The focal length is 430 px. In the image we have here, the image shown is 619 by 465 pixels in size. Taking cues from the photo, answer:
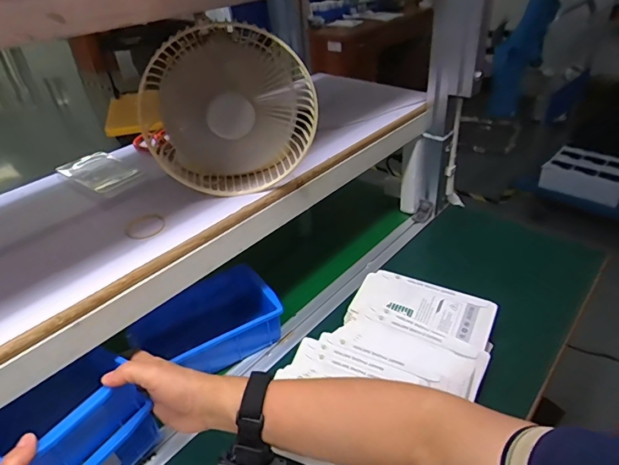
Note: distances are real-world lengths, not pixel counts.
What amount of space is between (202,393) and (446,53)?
617 mm

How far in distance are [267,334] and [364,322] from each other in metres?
0.140

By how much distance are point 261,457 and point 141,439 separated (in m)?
0.163

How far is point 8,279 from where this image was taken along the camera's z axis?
579mm

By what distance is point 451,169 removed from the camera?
0.842 meters

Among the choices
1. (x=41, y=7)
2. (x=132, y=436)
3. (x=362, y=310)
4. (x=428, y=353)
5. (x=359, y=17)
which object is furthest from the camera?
(x=359, y=17)

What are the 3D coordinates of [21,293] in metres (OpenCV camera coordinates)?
(-0.393, 0.084, 0.586)

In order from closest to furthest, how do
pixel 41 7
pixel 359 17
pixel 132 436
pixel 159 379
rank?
pixel 41 7, pixel 159 379, pixel 132 436, pixel 359 17

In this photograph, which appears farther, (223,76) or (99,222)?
(99,222)

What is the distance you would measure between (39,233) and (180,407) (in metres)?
0.335

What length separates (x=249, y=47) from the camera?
0.488 meters

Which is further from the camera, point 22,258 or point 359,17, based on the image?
point 359,17

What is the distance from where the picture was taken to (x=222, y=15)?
0.860m

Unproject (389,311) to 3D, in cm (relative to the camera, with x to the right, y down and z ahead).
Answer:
(11.0, 10.9, 59.3)

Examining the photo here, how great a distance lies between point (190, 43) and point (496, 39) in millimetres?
2286

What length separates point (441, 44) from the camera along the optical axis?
0.691 metres

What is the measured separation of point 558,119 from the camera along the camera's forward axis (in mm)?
2399

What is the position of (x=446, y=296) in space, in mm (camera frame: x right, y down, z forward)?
(192, 89, 602)

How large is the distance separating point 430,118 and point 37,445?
72.7cm

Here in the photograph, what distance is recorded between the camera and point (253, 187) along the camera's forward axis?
1.798 feet

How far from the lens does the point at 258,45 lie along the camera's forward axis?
48.7 centimetres

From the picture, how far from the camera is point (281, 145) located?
56.5 cm

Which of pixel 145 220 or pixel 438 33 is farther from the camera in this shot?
pixel 438 33
